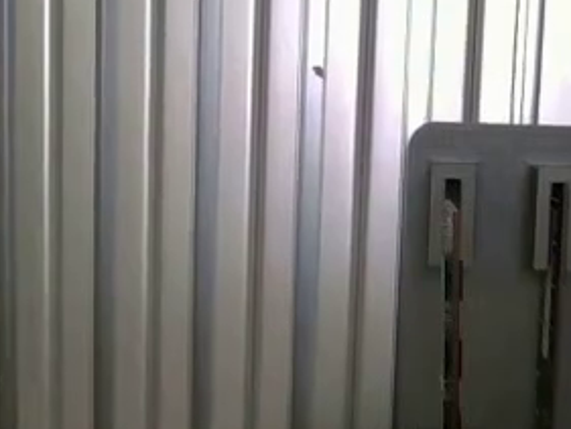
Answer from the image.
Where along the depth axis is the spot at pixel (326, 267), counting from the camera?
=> 307 millimetres
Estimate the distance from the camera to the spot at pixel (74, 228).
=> 325 millimetres
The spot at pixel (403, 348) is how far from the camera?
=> 300 millimetres
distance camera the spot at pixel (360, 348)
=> 307 millimetres
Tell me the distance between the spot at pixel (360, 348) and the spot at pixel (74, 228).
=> 121 millimetres
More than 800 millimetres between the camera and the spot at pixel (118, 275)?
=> No
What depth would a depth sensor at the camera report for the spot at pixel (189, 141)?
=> 314 millimetres
